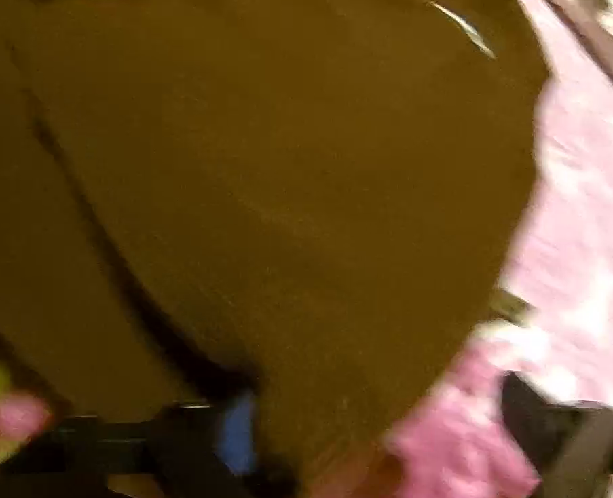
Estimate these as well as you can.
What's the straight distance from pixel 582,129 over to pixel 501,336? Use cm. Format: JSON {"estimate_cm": 30.8}
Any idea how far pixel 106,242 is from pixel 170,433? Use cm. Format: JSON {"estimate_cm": 6.5}
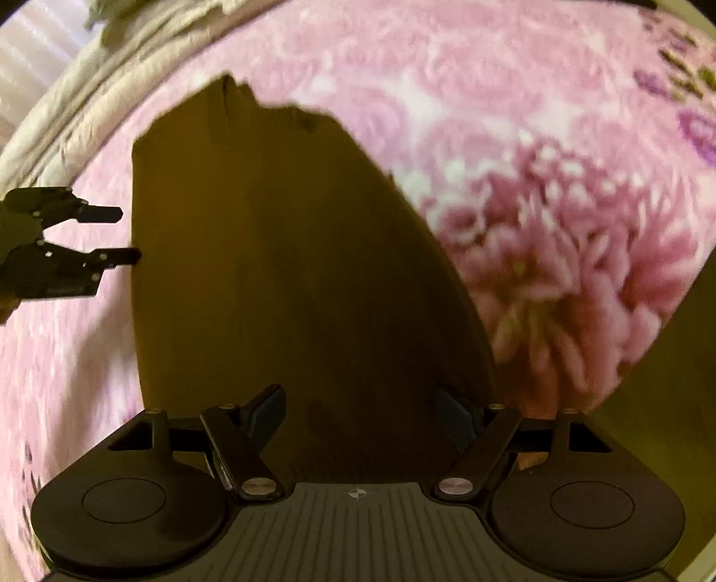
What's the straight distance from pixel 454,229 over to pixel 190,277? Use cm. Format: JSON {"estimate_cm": 19.5}
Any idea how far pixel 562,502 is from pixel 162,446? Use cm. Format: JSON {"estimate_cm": 8.9}
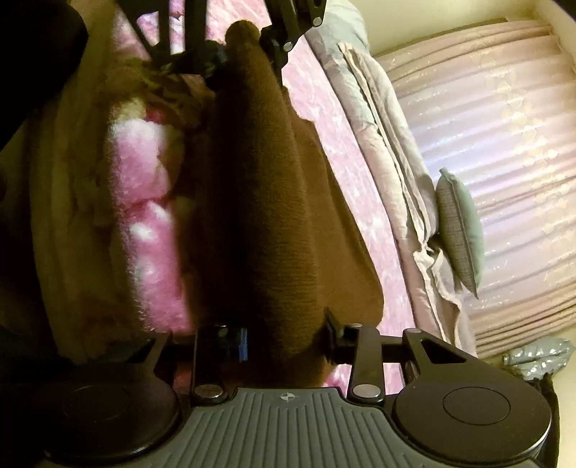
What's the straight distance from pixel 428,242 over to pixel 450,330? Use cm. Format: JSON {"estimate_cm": 28.7}
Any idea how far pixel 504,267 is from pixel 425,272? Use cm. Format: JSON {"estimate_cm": 117.6}
